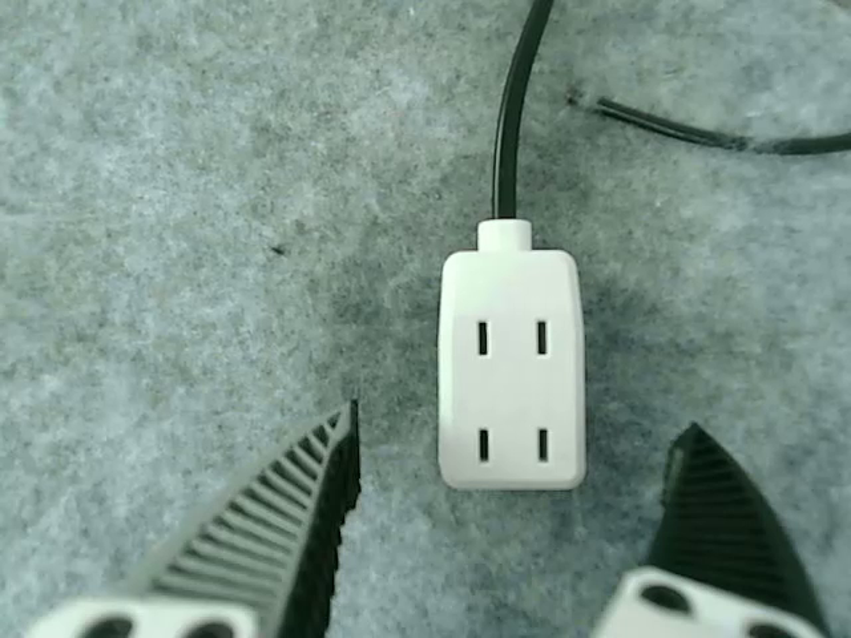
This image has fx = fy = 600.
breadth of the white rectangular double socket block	2.7 cm
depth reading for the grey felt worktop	14.5 cm
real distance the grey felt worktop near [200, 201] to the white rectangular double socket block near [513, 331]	8.3 cm
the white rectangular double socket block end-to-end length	5.2 cm
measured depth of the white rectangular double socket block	11.5 cm
